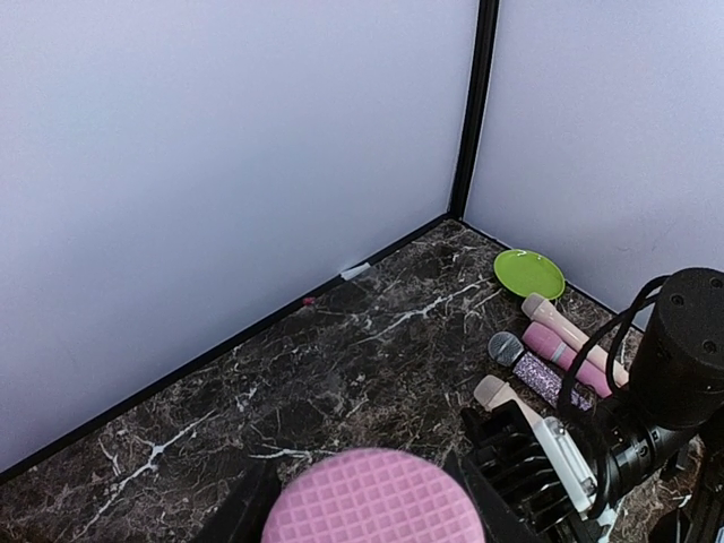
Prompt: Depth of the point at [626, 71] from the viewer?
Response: ~19.4 inches

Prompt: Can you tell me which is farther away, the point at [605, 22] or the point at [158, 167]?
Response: the point at [605, 22]

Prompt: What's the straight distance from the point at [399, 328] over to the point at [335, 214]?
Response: ~8.6 inches

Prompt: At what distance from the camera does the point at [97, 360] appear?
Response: ~17.5 inches

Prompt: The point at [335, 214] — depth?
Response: ~25.7 inches

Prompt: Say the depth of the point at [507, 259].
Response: ~29.2 inches

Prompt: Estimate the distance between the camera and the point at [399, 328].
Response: ~24.6 inches

